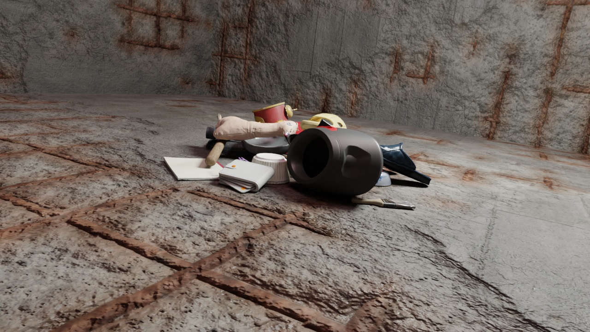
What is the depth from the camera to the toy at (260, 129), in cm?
133.6
